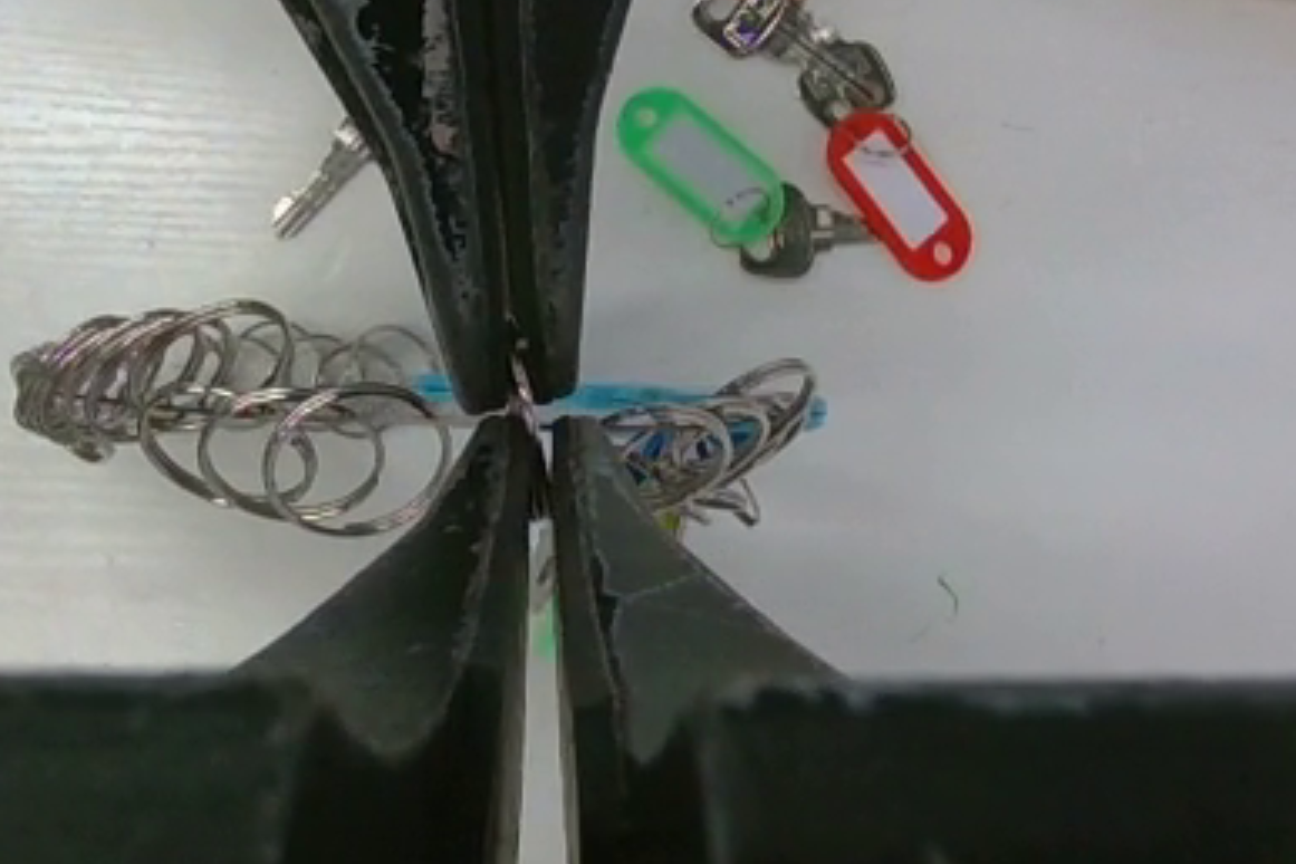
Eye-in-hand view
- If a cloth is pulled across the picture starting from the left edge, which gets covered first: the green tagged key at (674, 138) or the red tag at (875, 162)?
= the green tagged key
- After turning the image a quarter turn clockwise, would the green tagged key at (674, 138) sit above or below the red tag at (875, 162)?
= above
